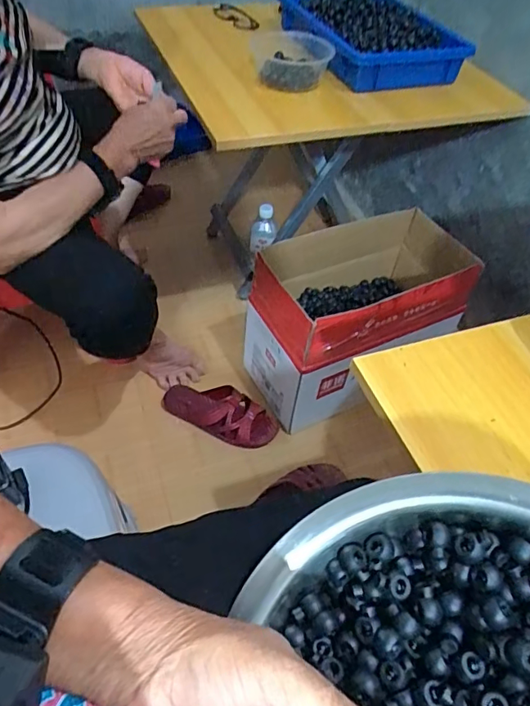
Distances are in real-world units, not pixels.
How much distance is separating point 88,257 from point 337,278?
0.557 meters

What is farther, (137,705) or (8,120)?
(8,120)

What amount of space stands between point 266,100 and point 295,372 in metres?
0.489

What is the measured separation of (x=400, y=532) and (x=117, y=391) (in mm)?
796

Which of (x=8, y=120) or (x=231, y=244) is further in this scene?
(x=231, y=244)

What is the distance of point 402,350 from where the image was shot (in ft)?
1.668

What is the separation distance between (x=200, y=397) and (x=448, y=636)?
0.763 metres

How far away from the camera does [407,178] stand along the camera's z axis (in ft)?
4.358

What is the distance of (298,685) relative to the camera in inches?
9.12

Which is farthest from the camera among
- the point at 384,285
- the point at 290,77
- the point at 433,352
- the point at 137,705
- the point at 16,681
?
the point at 384,285

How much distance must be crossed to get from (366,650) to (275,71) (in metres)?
0.874

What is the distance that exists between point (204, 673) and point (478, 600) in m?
0.166

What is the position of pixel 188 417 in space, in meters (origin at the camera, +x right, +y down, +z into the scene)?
(-0.151, 0.128, 1.010)

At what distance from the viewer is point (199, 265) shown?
1.366m

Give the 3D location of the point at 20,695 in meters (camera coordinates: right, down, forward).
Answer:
(-0.099, 0.139, 0.208)

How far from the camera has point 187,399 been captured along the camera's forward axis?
103.4 centimetres

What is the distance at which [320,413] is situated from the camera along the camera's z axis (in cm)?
102.2

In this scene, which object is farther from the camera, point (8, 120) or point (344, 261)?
point (344, 261)

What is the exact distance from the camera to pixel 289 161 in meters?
1.342

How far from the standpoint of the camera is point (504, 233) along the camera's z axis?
1054 millimetres

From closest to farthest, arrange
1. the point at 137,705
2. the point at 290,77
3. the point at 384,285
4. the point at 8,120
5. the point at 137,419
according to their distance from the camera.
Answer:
the point at 137,705
the point at 8,120
the point at 290,77
the point at 137,419
the point at 384,285

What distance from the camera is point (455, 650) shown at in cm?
30.3

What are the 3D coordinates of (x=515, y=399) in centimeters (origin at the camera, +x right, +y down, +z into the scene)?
(23.0, 4.2, 47.1)
